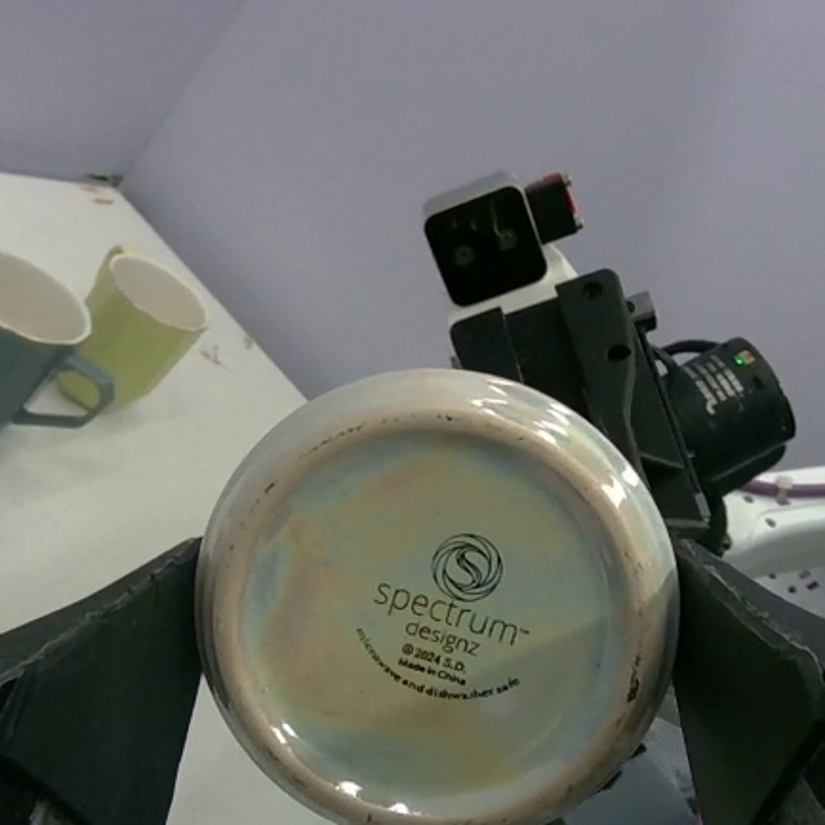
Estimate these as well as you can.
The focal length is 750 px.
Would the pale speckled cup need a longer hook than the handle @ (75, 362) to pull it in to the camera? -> no
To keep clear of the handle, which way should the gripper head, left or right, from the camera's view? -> right
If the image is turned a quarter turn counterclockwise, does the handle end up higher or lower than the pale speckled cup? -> lower
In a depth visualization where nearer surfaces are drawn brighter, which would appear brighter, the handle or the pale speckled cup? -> the pale speckled cup
